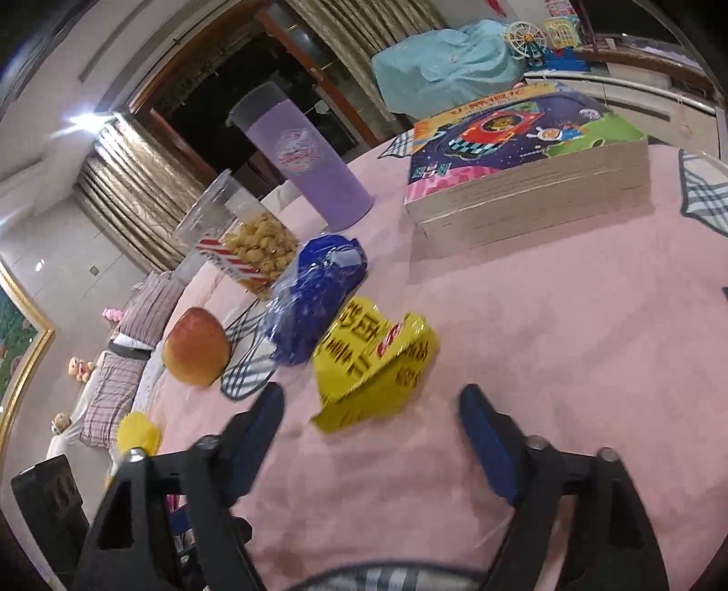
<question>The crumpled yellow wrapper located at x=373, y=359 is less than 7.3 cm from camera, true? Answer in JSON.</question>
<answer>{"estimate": false}</answer>
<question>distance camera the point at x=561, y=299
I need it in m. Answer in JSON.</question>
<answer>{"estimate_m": 0.115}</answer>
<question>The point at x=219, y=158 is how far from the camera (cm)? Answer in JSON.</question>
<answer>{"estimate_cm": 255.8}</answer>
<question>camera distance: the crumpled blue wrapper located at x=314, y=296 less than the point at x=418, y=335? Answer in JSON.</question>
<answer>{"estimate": false}</answer>
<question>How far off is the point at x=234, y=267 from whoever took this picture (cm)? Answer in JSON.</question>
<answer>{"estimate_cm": 28.3}</answer>
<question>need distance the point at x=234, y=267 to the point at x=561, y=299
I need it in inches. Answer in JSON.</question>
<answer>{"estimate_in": 11.8}</answer>
